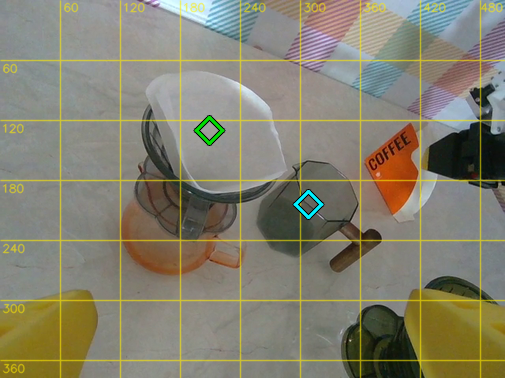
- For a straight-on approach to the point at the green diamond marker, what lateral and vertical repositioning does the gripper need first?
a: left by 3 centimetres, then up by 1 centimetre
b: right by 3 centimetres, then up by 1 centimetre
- a
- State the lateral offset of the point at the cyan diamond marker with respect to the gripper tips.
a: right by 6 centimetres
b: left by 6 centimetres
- a
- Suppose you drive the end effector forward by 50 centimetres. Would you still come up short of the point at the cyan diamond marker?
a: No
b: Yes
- a
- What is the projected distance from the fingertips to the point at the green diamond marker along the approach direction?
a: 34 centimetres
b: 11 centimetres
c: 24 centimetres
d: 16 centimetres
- d
